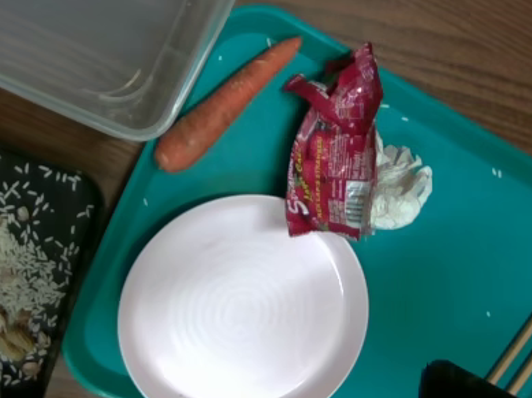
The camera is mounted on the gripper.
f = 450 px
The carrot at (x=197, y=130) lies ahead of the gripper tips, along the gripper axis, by 0.218 meters.
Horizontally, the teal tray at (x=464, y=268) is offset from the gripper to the right.
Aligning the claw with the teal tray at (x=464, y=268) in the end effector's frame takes 0.214 meters right and 0.127 meters down.
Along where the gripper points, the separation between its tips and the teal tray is 0.244 meters.
